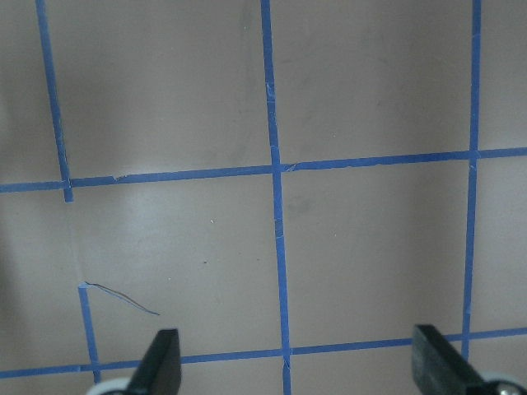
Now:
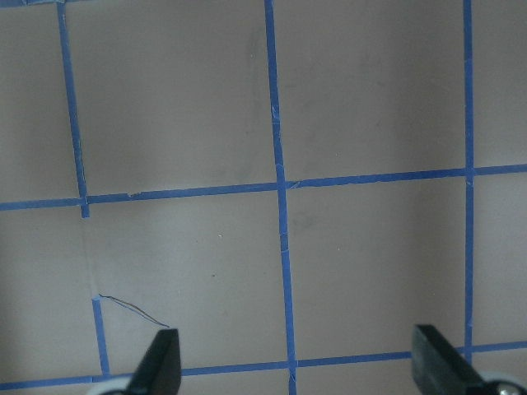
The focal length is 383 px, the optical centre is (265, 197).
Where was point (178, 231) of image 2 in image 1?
[167, 216]
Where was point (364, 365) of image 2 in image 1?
[360, 353]
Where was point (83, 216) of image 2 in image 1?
[66, 200]
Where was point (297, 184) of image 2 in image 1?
[293, 167]
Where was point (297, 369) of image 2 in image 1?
[291, 356]
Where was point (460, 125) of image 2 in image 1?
[465, 105]
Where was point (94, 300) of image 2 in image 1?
[80, 288]
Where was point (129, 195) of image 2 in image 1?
[115, 178]
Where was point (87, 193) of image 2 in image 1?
[70, 176]
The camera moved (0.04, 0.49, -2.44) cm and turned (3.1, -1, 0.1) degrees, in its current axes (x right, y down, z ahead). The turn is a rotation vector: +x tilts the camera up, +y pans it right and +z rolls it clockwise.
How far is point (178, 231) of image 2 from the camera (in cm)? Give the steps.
In image 1: (167, 216)
Lens distortion: small
Corrected for the turn = (167, 216) rotated by (-3.1, 1, -0.1) degrees = (174, 237)
Shift in y = 237 - 231 = 6 px, too small to triangulate
Estimated depth ≈ 48.3 cm
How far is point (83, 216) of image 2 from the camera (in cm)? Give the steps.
In image 1: (66, 200)
Lens distortion: small
Corrected for the turn = (66, 200) rotated by (-3.1, 1, -0.1) degrees = (74, 221)
Shift in x = 74 - 83 = -9 px, too small to triangulate
Estimated depth ≈ 47.7 cm
